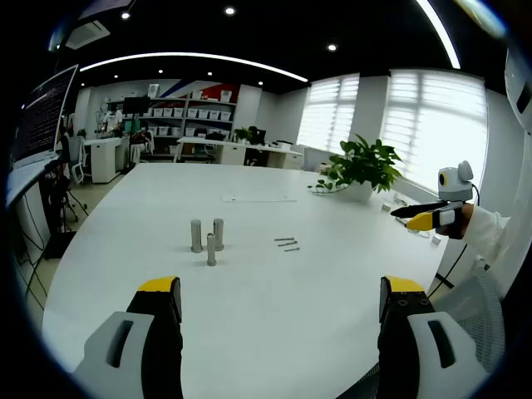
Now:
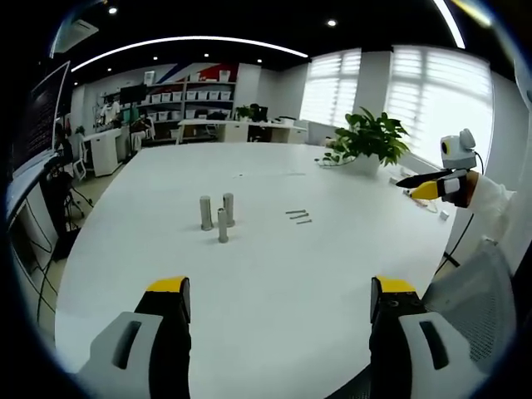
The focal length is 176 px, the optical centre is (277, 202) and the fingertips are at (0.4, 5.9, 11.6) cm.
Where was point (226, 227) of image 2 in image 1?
[215, 251]
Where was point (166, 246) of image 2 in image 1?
[156, 264]
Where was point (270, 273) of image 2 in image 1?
[255, 298]
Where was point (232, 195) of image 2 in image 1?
[222, 221]
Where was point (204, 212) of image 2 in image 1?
[194, 235]
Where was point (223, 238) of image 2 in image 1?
[211, 262]
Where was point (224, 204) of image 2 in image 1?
[213, 229]
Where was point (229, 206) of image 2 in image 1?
[218, 231]
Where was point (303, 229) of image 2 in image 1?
[292, 256]
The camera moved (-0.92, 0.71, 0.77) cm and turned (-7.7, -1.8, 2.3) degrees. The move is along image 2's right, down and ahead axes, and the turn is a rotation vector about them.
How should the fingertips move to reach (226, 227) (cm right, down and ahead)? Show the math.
Match in image 1: (215, 251)
Lens distortion: small
With the camera's turn undone = (215, 251) rotated by (7.7, 1.8, -2.3) degrees = (224, 228)
Parallax in x = 224 − 226 = -2 px, too small to triangulate
Depth ≈ 28.8 cm
Right of the camera ≈ -8.6 cm
Down from the camera ≈ 4.1 cm
Offset = (right, down, depth) − fingertips = (-8.6, 4.1, 28.8) − (0.4, 5.9, 11.6) = (-9.0, -1.8, 17.2) cm
Between the fingers? no
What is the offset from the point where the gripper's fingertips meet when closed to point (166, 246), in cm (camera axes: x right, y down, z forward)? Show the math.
Match in image 1: (156, 264)
Lens distortion: too large to triangulate
Depth ≈ 25.6 cm
Right of the camera ≈ -19.3 cm
Down from the camera ≈ 7.6 cm
Offset = (right, down, depth) − fingertips = (-19.3, 7.6, 25.6) − (0.4, 5.9, 11.6) = (-19.7, 1.7, 14.0) cm
Between the fingers? no
